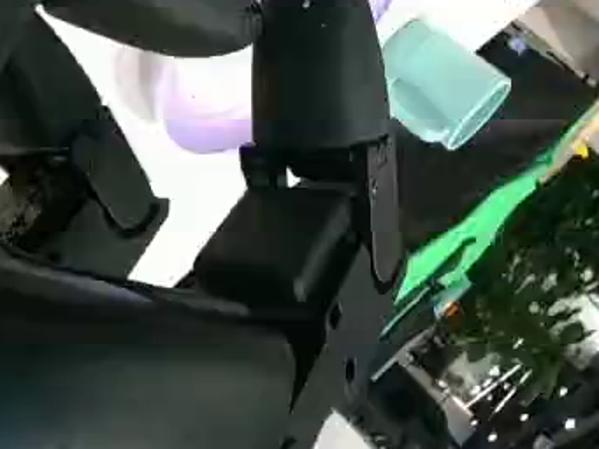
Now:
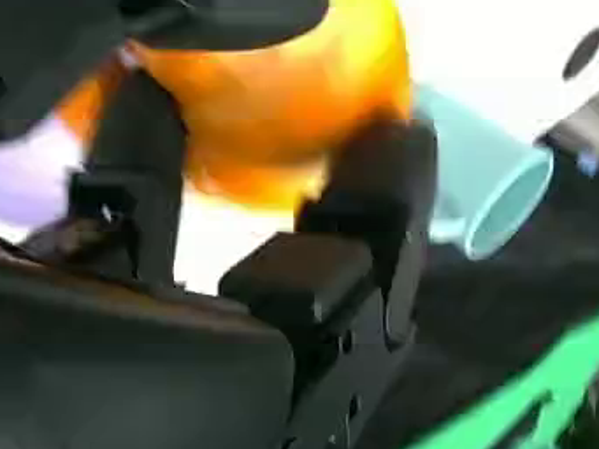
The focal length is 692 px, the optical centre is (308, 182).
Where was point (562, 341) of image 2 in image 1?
[489, 196]
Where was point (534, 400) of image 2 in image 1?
[462, 242]
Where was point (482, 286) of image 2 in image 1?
[428, 153]
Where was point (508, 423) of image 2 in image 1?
[441, 260]
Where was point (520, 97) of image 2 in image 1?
[482, 15]
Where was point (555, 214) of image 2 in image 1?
hidden
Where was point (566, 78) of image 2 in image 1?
out of view
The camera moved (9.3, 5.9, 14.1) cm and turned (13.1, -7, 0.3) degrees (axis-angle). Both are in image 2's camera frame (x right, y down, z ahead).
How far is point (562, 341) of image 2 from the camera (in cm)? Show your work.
Same point in image 1: (489, 196)
Lens distortion: small
With the camera's turn undone = (489, 196) rotated by (-13.1, 7, -0.3) degrees = (591, 361)
Parallax in x = 591 - 562 = 29 px
Pixels from centre = 591 - 308 = 283 px
Depth = (focal length · move right - pixels from centre · move ahead) / parallax = (692 · 9.3 - 283 · 14.1) / 29 = (6435.6 - 3990.3) / 29 = 2445.3 / 29 = 84.3 cm
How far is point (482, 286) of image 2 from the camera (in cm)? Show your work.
Same point in image 1: (428, 153)
Lens distortion: small
With the camera's turn undone = (428, 153) rotated by (-13.1, 7, -0.3) degrees = (521, 314)
Parallax in x = 521 - 482 = 39 px
Pixels from centre = 521 - 308 = 213 px
Depth = (focal length · move right - pixels from centre · move ahead) / parallax = (692 · 9.3 - 213 · 14.1) / 39 = (6435.6 - 3003.3) / 39 = 3432.3 / 39 = 88.0 cm
